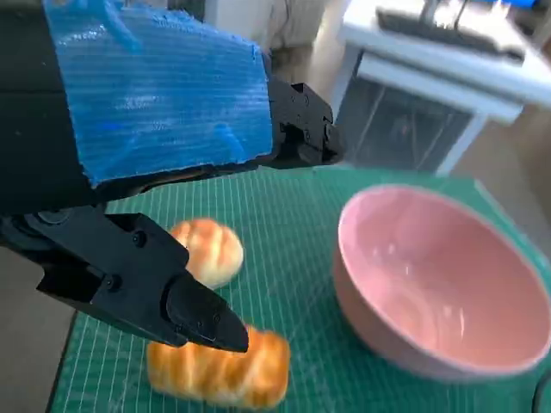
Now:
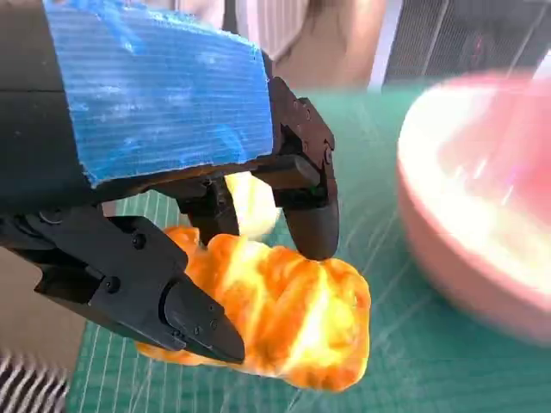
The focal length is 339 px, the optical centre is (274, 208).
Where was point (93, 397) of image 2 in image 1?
[73, 410]
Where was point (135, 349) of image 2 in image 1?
[112, 371]
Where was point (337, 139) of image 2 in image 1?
[288, 206]
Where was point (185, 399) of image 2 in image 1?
out of view
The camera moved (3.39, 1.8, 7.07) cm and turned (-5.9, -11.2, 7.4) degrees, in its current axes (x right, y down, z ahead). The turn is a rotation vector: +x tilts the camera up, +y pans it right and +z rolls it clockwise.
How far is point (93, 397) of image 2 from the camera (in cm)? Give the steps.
Match in image 1: (73, 410)
Lens distortion: small
Corrected for the turn = (73, 410) rotated by (5.9, 11.2, -7.4) degrees = (183, 368)
Disparity in x = 183 - 93 = 90 px
Pixels from centre = 183 - 274 = -91 px
Depth = (focal length × move right - pixels from centre × move ahead) / disparity = (339 × 3.39 - (-91) × 7.07) / 90 = (1149.21 - (-643.37)) / 90 = 1792.58 / 90 = 19.9 cm
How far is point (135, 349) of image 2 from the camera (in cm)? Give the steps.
Match in image 1: (112, 371)
Lens distortion: small
Corrected for the turn = (112, 371) rotated by (5.9, 11.2, -7.4) degrees = (210, 335)
Disparity in x = 210 - 135 = 75 px
Pixels from centre = 210 - 274 = -64 px
Depth = (focal length × move right - pixels from centre × move ahead) / disparity = (339 × 3.39 - (-64) × 7.07) / 75 = (1149.21 - (-452.48)) / 75 = 1601.69 / 75 = 21.4 cm
